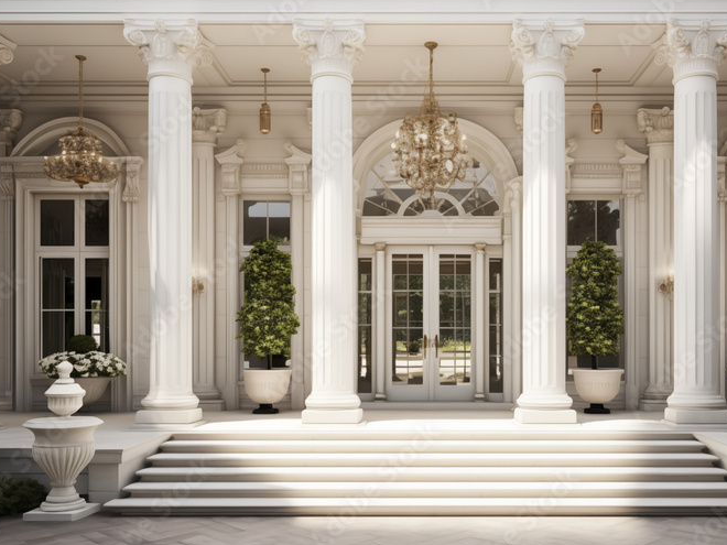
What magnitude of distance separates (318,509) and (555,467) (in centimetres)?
233

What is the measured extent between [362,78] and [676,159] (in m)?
4.56

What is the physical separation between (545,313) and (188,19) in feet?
16.6

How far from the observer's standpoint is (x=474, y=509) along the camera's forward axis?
634cm

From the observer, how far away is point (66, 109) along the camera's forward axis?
11136mm

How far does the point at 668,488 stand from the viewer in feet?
21.1

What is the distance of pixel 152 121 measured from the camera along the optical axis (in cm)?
825

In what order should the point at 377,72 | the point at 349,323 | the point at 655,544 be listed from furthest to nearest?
1. the point at 377,72
2. the point at 349,323
3. the point at 655,544

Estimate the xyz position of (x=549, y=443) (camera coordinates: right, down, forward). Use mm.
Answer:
(1913, 1760, 7282)

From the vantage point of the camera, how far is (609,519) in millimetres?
6226

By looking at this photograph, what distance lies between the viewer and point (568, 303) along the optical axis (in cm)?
1003

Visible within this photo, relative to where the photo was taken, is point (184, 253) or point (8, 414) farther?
point (8, 414)

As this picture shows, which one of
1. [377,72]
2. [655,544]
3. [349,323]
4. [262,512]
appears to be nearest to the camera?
[655,544]

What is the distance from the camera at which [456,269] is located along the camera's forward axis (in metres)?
11.0

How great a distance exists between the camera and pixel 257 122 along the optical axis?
10.9 metres

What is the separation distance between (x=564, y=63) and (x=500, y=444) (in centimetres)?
422

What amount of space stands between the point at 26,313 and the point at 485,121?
7.22 meters

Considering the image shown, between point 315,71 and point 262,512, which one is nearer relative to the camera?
point 262,512

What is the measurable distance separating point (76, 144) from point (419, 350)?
5.46 metres

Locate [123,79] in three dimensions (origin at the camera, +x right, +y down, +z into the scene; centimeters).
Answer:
(-340, -275, 1073)

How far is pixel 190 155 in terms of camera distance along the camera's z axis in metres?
8.40

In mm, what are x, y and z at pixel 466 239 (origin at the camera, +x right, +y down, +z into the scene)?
(1567, -501, 10865)

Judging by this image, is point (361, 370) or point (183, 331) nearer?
point (183, 331)
